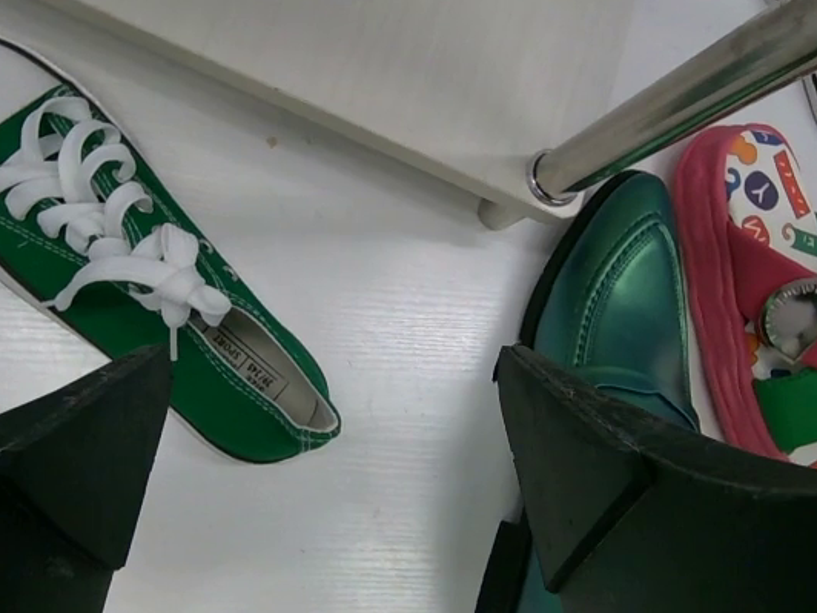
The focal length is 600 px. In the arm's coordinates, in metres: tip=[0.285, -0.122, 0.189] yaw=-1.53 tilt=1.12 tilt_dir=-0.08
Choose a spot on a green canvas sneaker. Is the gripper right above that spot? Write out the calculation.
Green canvas sneaker: pixel (49, 191)
Where the gripper would land: (269, 388)
Error right in the image ≈ -0.098 m
Error up in the image ≈ 0.080 m
Image right, in the arm's axes = (cos(yaw), sin(yaw)) = (cos(-1.53), sin(-1.53)) = (0.041, -0.999)
Image up, in the arm's axes = (-sin(yaw), cos(yaw)) = (0.999, 0.041)
Move = error right * image right + error up * image up = -0.098 * (0.041, -0.999) + 0.080 * (0.999, 0.041) = (0.076, 0.101) m
New position = tip + move = (0.285, -0.122) + (0.076, 0.101) = (0.361, -0.021) m
Length of the move = sqrt(0.076^2 + 0.101^2) = 0.126 m
Lined up (within 0.02 m)? 0.126 >= 0.02, so no
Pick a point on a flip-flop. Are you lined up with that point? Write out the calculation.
Flip-flop: pixel (753, 237)
Where the gripper would land: (269, 388)
Error right in the image ≈ 0.292 m
Error up in the image ≈ 0.093 m
Image right, in the arm's axes = (cos(yaw), sin(yaw)) = (cos(-1.53), sin(-1.53)) = (0.041, -0.999)
Image up, in the arm's axes = (-sin(yaw), cos(yaw)) = (0.999, 0.041)
Move = error right * image right + error up * image up = 0.292 * (0.041, -0.999) + 0.093 * (0.999, 0.041) = (0.105, -0.288) m
New position = tip + move = (0.285, -0.122) + (0.105, -0.288) = (0.390, -0.410) m
Length of the move = sqrt(0.105^2 + (-0.288)^2) = 0.307 m
Lined up (within 0.02 m)? 0.307 >= 0.02, so no
